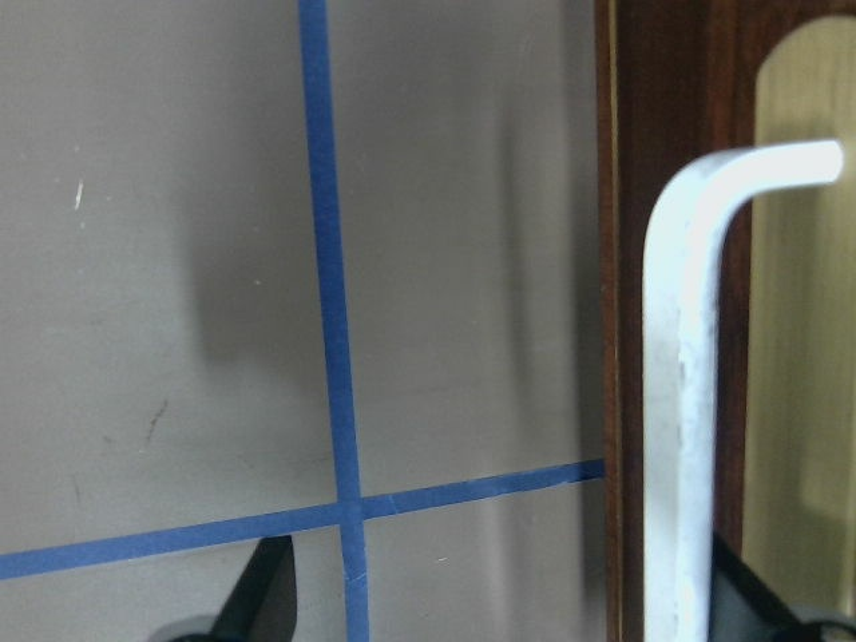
<question>up/down in my cam frame to face the handle near (700, 201)
Reply in plain English.</question>
<answer>Up from the camera's view.</answer>
<question>lateral delta fingertips to the handle near (700, 201)
A rough figure will do. Reply in plain English.</question>
<answer>Looks like 0.04 m to the right.</answer>
